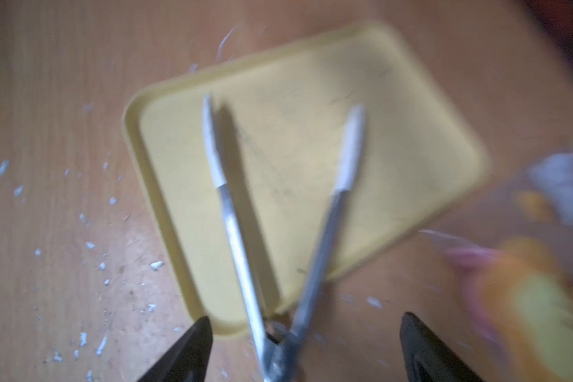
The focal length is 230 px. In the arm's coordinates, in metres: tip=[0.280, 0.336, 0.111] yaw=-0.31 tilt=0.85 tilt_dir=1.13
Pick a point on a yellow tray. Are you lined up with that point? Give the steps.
Yellow tray: pixel (287, 92)
Going straight down, the gripper lands at: (284, 311)
Offset right in the image ≈ -0.005 m
Offset up in the image ≈ 0.206 m
Image right, in the arm's axes = (cos(yaw), sin(yaw)) = (cos(-0.31), sin(-0.31)) = (0.952, -0.305)
Image up, in the arm's axes = (-sin(yaw), cos(yaw)) = (0.305, 0.952)
Move = offset right * image right + offset up * image up = -0.005 * (0.952, -0.305) + 0.206 * (0.305, 0.952) = (0.058, 0.198) m
Goal = tip + move = (0.280, 0.336) + (0.058, 0.198) = (0.338, 0.534) m
Length of the move = sqrt(0.058^2 + 0.198^2) = 0.206 m
Lined up (within 0.02 m)? 0.206 >= 0.02, so no
